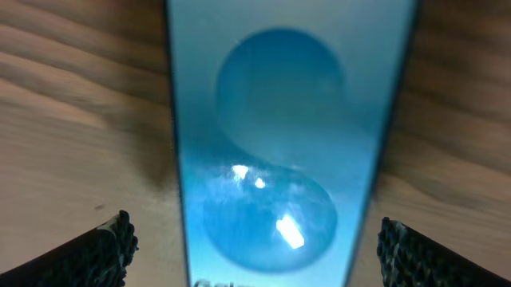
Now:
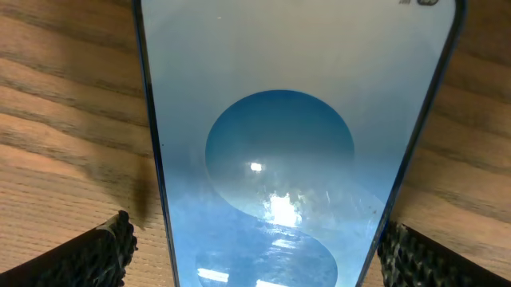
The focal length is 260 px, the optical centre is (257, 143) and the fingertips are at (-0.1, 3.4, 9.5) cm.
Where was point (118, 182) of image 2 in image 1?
[137, 132]
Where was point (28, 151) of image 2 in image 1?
[56, 99]
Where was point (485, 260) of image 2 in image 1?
[479, 212]
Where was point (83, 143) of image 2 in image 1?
[110, 93]
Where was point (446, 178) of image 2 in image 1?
[434, 123]
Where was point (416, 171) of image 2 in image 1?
[406, 117]
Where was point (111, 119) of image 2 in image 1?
[137, 68]
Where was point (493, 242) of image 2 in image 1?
[488, 194]
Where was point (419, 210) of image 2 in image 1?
[411, 157]
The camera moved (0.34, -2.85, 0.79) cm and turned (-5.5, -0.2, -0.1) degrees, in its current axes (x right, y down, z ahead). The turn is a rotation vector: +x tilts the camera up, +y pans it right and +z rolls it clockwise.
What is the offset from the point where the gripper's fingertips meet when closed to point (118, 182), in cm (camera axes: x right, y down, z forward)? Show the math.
In image 1: (137, 132)
Lens distortion: small
With the camera's turn undone = (137, 132) rotated by (5.5, 0.2, 0.1) degrees = (137, 107)
Disparity in y = 107 - 182 = -75 px
Pixels from centre = 107 - 143 = -36 px
Depth = (focal length * move down - pixels from centre * move ahead) / disparity = (260 * (-2.85) - (-36) * 0.79) / (-75) = (-741 - (-28.44)) / (-75) = -712.56 / (-75) = 9.5 cm
Right of the camera = (x - centre x) * depth / focal length = (118 - 257) * 9.5 / 260 = -5.1 cm
Down from the camera = (y - centre y) * depth / focal length = (182 - 143) * 9.5 / 260 = 1.4 cm
From the fingertips = (right, down, depth) - fingertips = (-5.1, 1.4, 9.5) - (-0.1, 3.4, 9.5) = (-5.0, -2.0, 0.0) cm
Between the fingers? no
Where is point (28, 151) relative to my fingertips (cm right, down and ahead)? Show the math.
In image 1: (56, 99)
Lens distortion: small
With the camera's turn undone = (56, 99) rotated by (5.5, 0.2, 0.1) degrees = (53, 73)
Disparity in y = 73 - 151 = -78 px
Pixels from centre = 73 - 143 = -70 px
Depth = (focal length * move down - pixels from centre * move ahead) / disparity = (260 * (-2.85) - (-70) * 0.79) / (-78) = (-741 - (-55.3)) / (-78) = -685.7 / (-78) = 8.8 cm
Right of the camera ≈ -7.9 cm
Down from the camera ≈ 0.2 cm
From the fingertips = (right, down, depth) - fingertips = (-7.9, 0.2, 8.8) - (-0.1, 3.4, 9.5) = (-7.8, -3.2, -0.7) cm
Between the fingers? no
